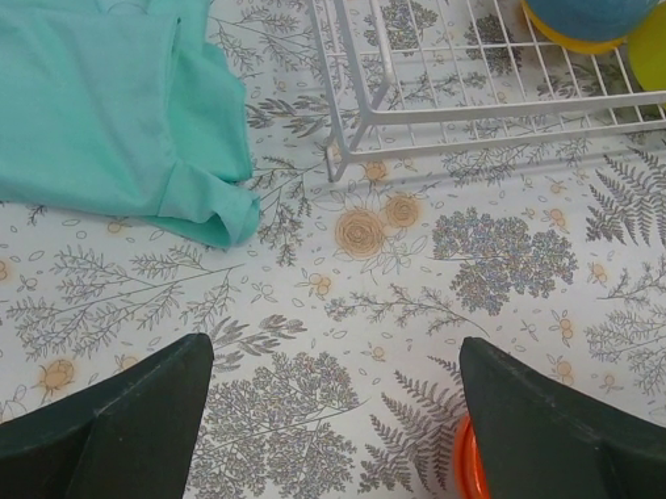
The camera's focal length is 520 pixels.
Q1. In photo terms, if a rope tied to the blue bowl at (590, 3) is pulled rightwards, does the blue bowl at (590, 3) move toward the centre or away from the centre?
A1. Away from the centre.

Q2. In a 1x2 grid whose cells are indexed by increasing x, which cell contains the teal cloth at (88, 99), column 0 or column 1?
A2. Column 0.

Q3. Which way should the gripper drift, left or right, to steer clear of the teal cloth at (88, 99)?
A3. Right.

